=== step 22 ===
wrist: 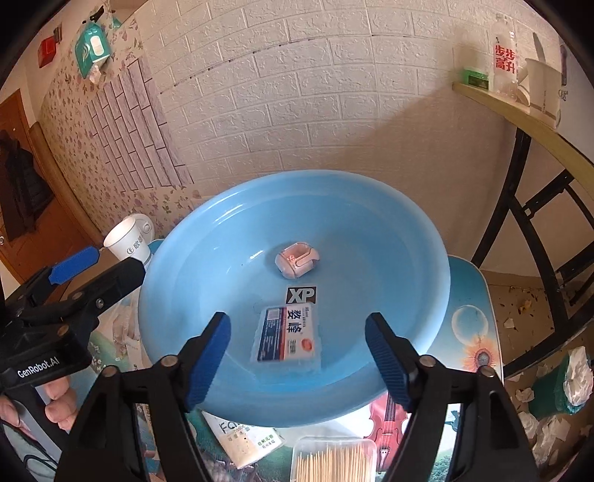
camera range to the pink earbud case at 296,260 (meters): 0.250
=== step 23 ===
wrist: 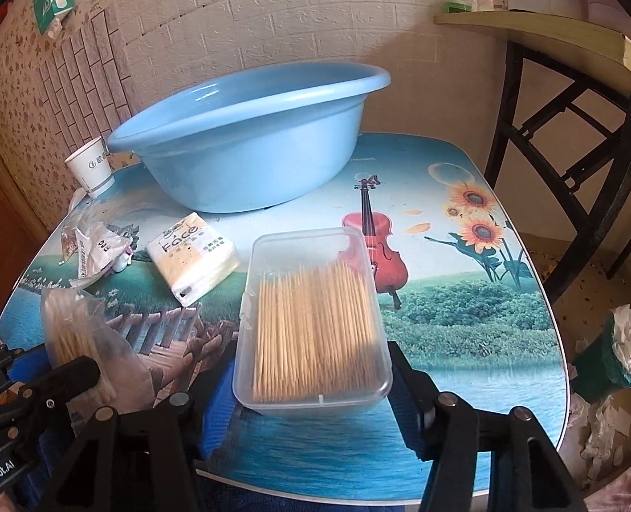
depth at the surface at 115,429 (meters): 0.049
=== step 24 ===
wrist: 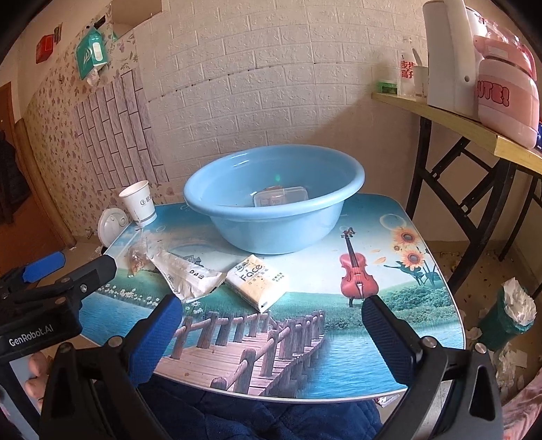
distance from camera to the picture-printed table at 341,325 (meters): 0.184
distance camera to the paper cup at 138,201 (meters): 0.373
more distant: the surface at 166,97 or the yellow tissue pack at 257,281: surface at 166,97
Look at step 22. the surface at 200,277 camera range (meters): 0.228
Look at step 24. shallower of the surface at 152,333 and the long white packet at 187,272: surface at 152,333
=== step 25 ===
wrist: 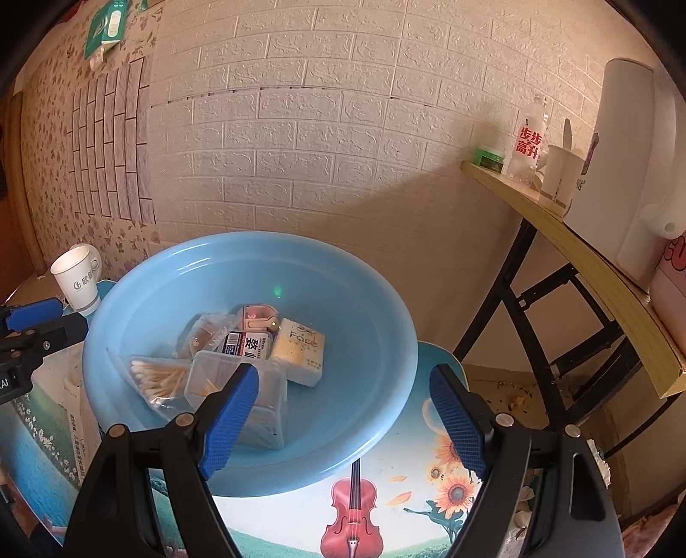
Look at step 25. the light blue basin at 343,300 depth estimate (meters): 0.252
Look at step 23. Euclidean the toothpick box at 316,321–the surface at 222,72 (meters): 0.763
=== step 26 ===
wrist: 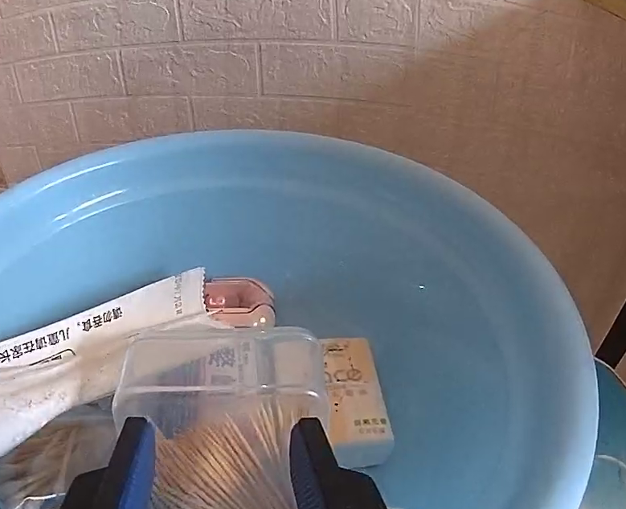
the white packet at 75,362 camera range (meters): 0.149
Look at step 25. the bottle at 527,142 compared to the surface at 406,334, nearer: surface at 406,334
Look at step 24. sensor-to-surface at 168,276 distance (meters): 0.238
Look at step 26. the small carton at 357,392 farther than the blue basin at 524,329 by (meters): 0.048
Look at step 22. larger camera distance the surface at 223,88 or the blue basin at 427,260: surface at 223,88
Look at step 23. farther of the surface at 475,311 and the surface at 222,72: surface at 222,72
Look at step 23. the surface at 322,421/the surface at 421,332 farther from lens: surface at 421,332
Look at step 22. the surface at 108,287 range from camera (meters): 0.086
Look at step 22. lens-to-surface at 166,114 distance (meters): 0.583
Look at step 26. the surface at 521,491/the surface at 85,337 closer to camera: surface at 521,491
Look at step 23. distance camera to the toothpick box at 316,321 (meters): 0.114
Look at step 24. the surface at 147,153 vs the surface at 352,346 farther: surface at 147,153
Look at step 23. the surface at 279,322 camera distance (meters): 0.115
